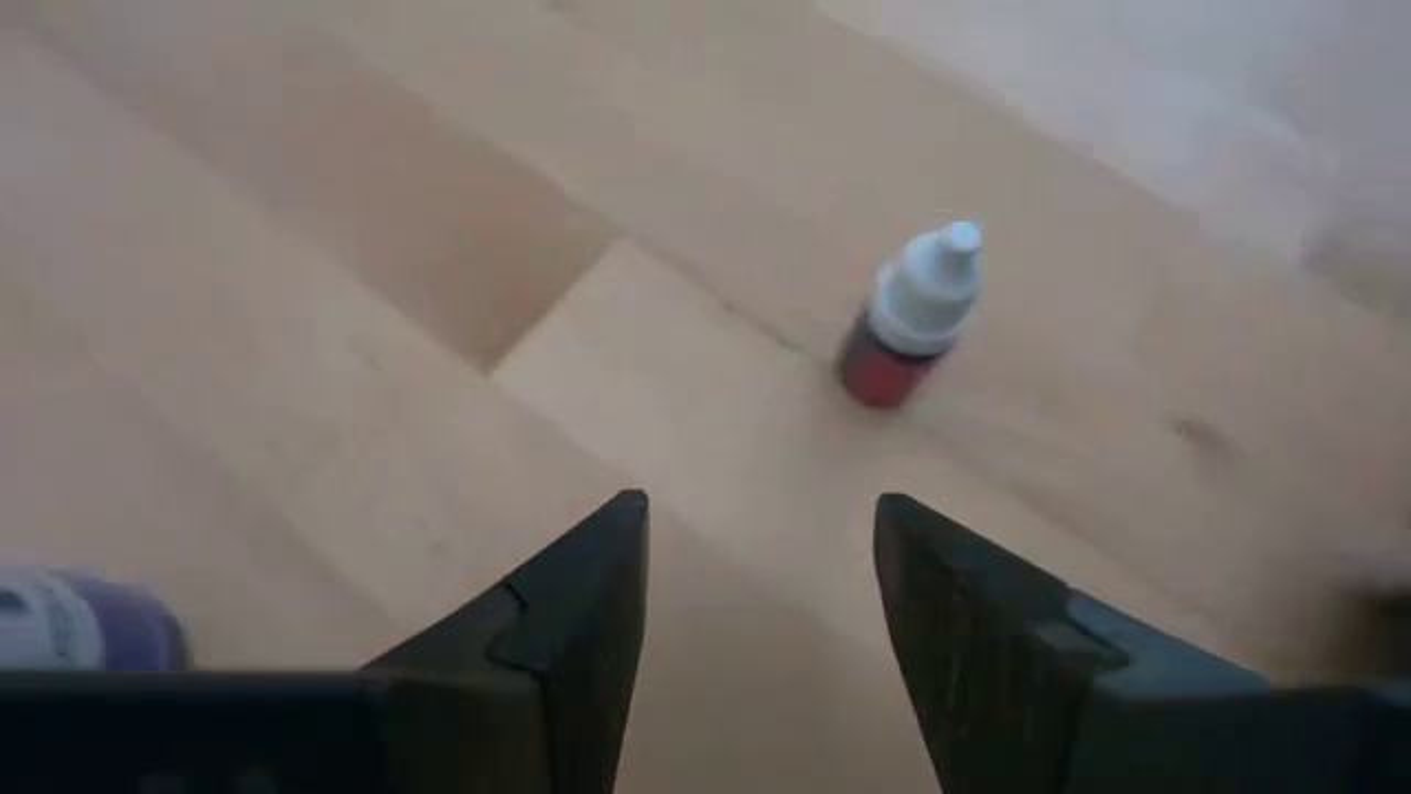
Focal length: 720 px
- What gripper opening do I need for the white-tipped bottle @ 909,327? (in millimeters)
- 17mm.
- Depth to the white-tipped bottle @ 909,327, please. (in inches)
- 5.1in.
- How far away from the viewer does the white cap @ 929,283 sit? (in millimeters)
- 123mm.
